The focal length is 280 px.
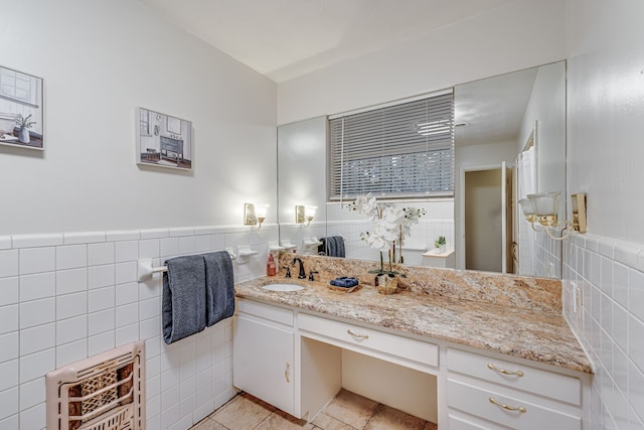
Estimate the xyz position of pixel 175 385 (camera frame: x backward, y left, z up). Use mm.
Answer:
(-1646, 872, -1013)

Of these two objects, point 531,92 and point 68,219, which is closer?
point 68,219

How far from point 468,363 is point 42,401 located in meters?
1.81

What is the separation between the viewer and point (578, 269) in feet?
3.54

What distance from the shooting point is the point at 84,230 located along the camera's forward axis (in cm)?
131

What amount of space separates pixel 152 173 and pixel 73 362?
38.2 inches

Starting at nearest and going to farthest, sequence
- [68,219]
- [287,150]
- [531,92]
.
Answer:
[68,219]
[531,92]
[287,150]

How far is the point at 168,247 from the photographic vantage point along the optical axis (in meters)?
1.62

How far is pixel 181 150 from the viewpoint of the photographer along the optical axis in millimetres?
1668

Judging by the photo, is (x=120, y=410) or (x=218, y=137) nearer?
(x=120, y=410)

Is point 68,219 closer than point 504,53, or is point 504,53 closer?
point 68,219

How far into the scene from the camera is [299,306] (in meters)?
1.59

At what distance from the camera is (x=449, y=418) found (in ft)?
3.92

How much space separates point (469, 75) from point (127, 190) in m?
2.02

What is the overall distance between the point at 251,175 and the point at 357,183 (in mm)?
832

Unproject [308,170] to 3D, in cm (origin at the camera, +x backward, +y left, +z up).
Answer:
(-232, 11, 37)

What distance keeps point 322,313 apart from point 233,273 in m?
0.79

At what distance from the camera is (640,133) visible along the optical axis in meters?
0.63

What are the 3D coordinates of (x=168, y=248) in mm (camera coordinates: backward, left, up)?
(-1620, 899, -195)

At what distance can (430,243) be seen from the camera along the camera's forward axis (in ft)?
5.82

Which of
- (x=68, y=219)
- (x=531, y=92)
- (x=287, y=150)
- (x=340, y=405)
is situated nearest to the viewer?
(x=68, y=219)

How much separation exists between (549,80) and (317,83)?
1485 millimetres

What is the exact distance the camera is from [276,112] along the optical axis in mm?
2420
